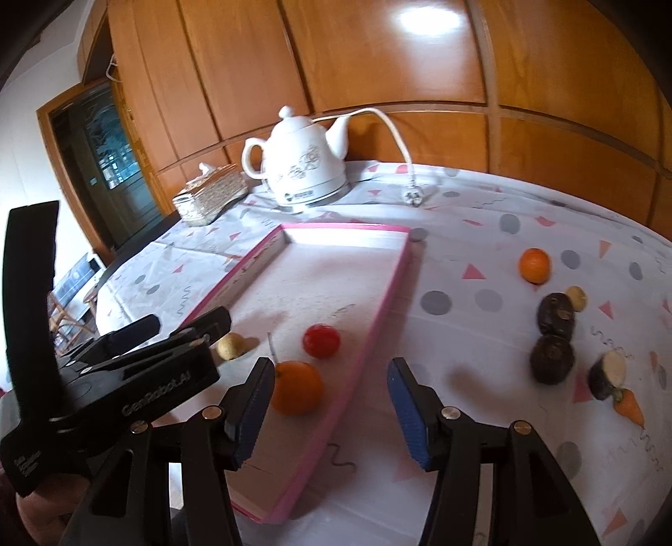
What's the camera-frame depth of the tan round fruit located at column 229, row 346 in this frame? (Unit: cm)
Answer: Around 21.7 cm.
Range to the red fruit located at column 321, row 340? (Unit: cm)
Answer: It's 19.8 cm away.
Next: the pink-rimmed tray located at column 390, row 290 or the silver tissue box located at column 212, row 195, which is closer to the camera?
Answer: The pink-rimmed tray sits closer.
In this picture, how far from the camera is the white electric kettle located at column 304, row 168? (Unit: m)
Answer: The white electric kettle located at column 304, row 168 sits about 0.406 m away.
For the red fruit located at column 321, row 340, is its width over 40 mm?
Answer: No
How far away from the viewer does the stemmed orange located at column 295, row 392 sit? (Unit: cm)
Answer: Close to 16.0 cm.
